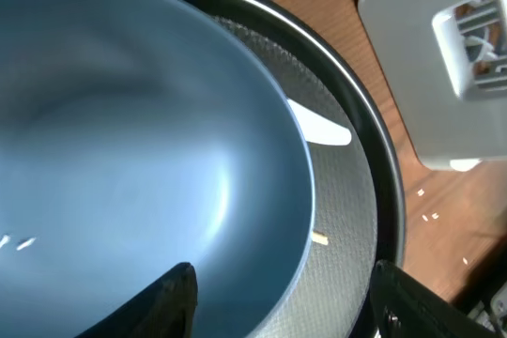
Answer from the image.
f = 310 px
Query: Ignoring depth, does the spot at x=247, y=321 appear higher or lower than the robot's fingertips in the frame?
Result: Lower
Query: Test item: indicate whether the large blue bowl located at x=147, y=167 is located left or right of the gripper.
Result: Left
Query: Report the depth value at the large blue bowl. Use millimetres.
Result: 193 millimetres
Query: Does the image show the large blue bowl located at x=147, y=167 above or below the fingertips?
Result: Above
